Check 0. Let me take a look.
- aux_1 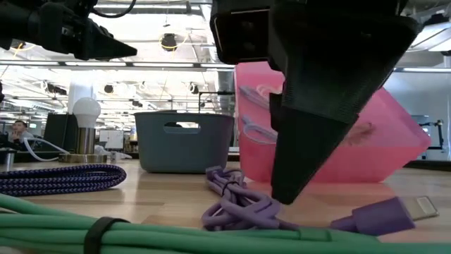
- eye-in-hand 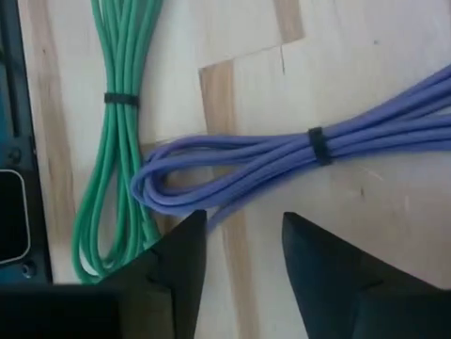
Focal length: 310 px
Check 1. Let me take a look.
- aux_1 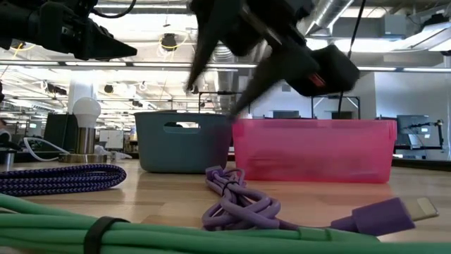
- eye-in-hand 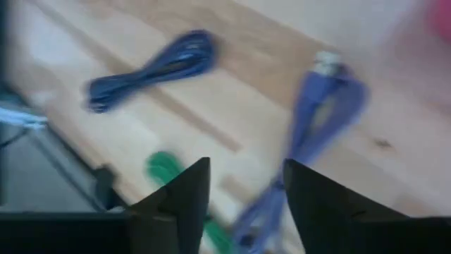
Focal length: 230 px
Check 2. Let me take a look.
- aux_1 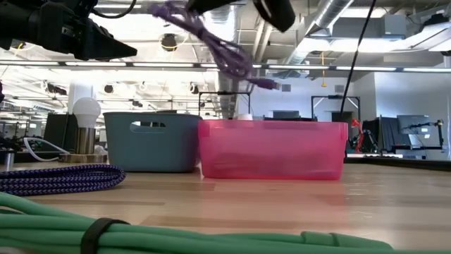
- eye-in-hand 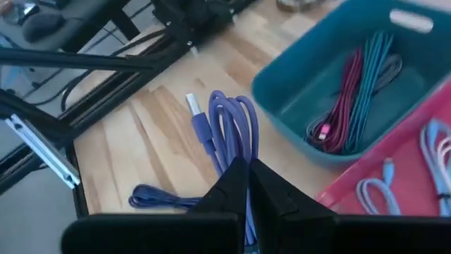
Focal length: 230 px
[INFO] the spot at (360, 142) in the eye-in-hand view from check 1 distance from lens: 0.138 m
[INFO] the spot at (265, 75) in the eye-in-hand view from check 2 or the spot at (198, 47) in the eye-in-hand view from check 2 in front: the spot at (265, 75) in the eye-in-hand view from check 2
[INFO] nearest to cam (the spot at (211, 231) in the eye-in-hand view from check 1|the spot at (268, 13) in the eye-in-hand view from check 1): the spot at (268, 13) in the eye-in-hand view from check 1
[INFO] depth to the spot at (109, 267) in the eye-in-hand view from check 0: 0.143 m
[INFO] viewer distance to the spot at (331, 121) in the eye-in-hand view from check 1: 0.142 m
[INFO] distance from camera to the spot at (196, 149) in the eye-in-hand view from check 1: 0.206 m
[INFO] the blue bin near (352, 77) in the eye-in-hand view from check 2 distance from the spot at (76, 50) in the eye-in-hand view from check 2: 0.620 m
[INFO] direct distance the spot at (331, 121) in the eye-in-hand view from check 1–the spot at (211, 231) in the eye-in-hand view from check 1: 0.147 m
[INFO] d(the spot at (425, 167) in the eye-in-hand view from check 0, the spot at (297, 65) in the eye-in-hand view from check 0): 0.056 m
